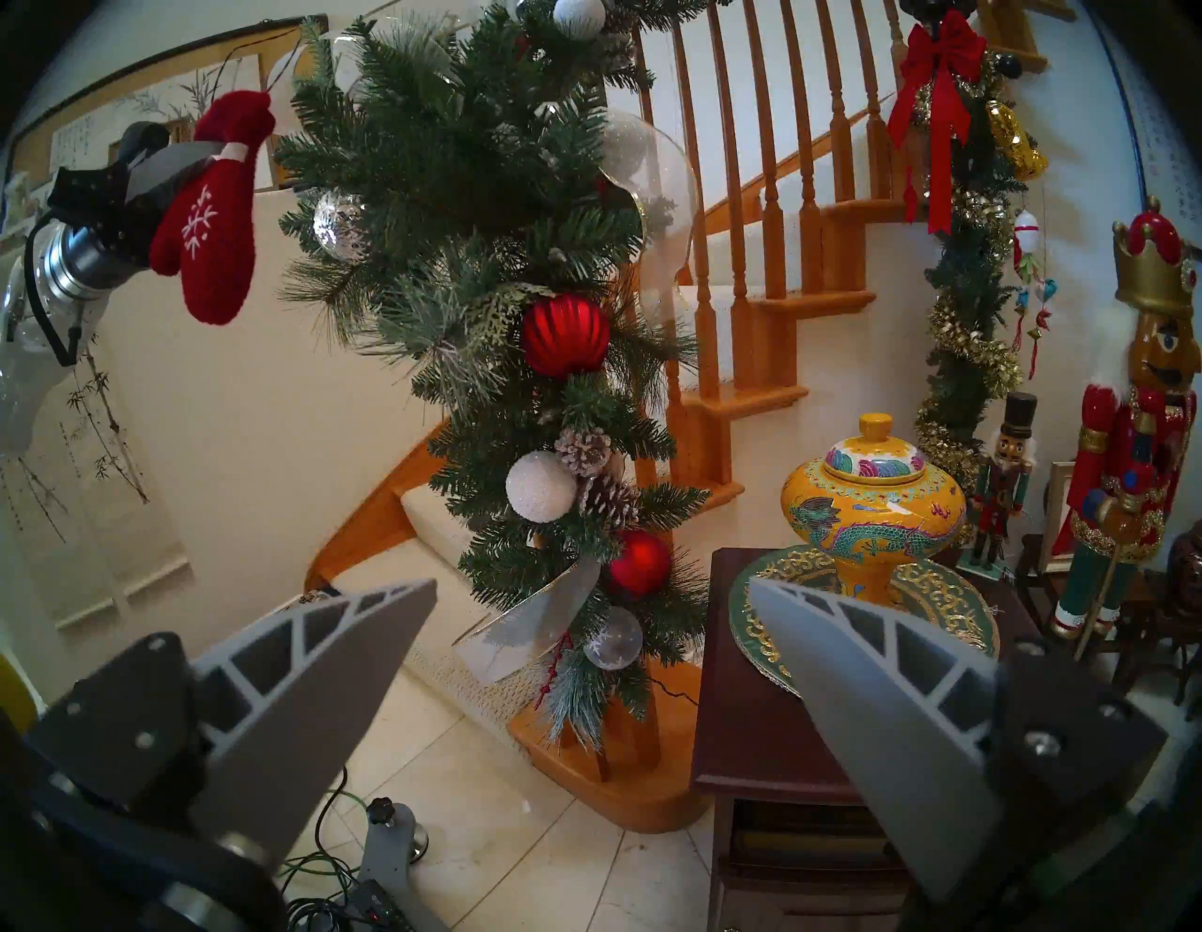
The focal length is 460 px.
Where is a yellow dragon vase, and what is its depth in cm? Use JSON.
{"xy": [874, 506], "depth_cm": 32.5}
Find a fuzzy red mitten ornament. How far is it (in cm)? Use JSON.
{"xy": [206, 234], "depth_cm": 18.6}
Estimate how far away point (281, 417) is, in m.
1.458
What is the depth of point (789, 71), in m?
0.815
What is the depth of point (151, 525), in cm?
116.0
